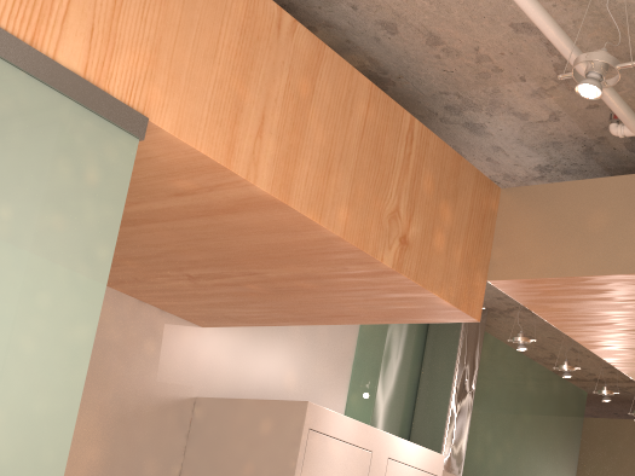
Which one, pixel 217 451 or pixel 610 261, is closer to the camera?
pixel 610 261

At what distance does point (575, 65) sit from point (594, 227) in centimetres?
121

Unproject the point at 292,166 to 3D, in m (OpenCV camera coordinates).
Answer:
(-0.08, -0.22, 3.44)

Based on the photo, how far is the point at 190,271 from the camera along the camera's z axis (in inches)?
171

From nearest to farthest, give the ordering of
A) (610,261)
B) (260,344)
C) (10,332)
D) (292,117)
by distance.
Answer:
(10,332) < (292,117) < (610,261) < (260,344)

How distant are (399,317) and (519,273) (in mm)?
524

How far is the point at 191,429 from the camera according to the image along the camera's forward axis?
5138 mm

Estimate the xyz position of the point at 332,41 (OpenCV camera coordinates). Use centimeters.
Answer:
(5, -70, 402)

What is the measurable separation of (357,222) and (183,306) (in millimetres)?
1497

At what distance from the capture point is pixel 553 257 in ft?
13.7

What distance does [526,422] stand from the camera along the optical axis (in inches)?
305

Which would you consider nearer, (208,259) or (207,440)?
(208,259)

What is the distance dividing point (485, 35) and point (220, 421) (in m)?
2.25

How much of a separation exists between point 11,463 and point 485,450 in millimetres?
5178

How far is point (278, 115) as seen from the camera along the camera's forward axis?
3409 mm

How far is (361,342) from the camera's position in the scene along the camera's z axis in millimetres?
6242

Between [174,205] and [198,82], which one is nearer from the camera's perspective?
[198,82]

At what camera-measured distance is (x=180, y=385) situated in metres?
5.13

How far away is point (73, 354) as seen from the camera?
8.91 feet

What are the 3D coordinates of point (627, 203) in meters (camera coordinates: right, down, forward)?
(1.16, -0.12, 4.08)

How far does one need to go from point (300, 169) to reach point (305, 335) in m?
2.52

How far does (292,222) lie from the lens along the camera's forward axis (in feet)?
11.7

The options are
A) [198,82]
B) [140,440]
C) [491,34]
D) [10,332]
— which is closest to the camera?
[10,332]
